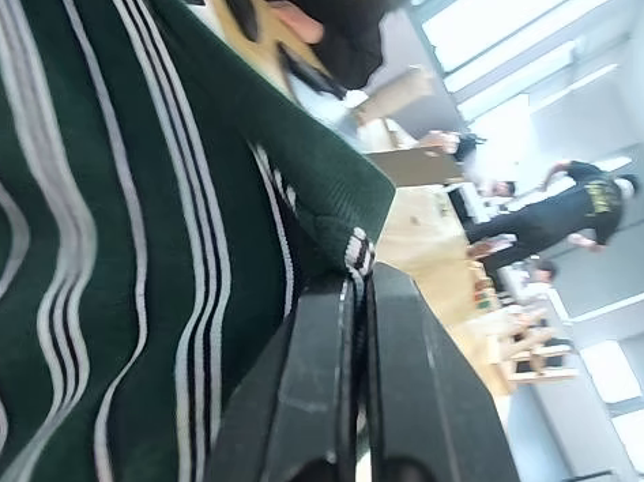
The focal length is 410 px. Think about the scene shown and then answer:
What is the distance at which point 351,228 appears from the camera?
0.087m

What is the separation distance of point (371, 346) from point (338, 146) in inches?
1.89

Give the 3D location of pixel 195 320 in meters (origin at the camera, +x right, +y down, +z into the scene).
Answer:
(-0.027, 0.017, 0.090)

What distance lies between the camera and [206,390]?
0.085 meters

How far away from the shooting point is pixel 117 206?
9.3cm

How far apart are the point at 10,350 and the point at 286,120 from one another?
7.2cm

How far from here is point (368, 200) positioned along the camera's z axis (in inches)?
3.62

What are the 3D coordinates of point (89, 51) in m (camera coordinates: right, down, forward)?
(-0.048, -0.039, 0.092)

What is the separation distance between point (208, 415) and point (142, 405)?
0.042 ft

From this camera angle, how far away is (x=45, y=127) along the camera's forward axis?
3.47 inches

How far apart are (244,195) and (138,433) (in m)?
0.052

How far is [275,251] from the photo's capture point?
3.69 inches

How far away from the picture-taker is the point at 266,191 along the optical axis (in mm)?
94

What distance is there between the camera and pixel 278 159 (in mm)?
93

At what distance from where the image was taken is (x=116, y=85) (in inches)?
3.65

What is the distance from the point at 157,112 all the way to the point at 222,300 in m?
0.043

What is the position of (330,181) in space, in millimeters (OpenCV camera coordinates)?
(2, -13, 91)

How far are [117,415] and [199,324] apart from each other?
0.073 feet
